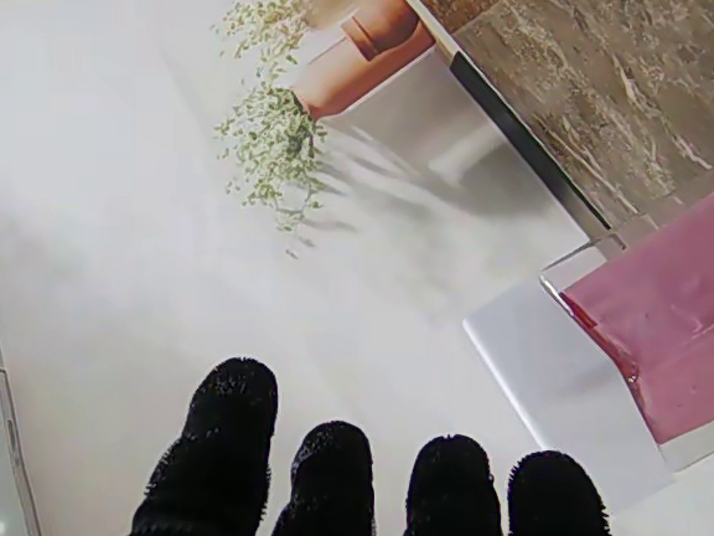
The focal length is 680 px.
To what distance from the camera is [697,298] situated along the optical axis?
207mm

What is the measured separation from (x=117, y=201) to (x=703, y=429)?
73.0 cm

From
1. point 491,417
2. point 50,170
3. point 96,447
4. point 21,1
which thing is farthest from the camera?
point 21,1

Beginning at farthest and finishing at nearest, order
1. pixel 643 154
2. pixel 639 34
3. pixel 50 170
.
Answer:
pixel 50 170, pixel 643 154, pixel 639 34

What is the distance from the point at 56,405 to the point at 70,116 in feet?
1.29

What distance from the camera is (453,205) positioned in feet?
2.24

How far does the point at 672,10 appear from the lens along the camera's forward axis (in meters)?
0.28

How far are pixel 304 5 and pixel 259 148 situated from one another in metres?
0.19

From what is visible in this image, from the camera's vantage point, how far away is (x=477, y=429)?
604 mm

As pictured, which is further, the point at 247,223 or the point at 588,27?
the point at 247,223

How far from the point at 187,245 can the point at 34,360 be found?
23.6 centimetres

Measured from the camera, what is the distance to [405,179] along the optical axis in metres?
0.71

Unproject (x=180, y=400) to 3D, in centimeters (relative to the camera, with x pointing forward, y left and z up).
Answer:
(69.5, 18.7, -14.0)

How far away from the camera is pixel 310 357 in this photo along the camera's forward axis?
2.201 feet

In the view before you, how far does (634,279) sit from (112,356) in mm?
640

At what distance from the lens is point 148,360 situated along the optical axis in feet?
2.37

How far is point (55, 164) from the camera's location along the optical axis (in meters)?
0.86

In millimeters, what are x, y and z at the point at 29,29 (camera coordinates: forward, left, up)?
(963, 488, 356)

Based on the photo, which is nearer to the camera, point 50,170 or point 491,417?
point 491,417

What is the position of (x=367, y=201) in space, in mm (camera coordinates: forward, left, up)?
(711, -8, 68)

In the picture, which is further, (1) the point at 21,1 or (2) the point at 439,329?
(1) the point at 21,1

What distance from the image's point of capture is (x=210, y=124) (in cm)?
80.3

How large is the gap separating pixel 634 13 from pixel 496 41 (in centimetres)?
19.0
